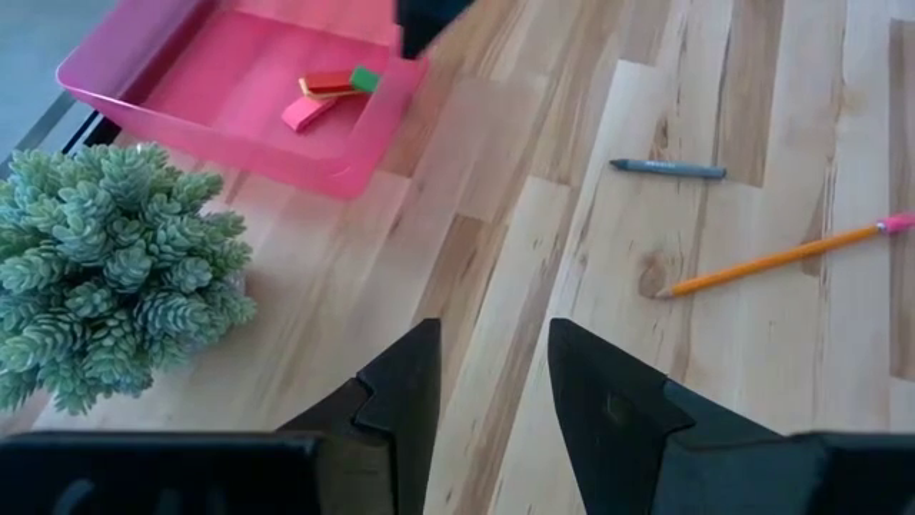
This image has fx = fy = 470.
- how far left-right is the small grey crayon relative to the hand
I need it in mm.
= 157 to the right
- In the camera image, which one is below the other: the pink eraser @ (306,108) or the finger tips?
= the finger tips
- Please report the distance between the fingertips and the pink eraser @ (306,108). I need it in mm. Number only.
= 361
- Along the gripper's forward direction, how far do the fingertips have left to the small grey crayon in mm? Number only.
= 268
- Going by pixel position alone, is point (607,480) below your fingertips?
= yes
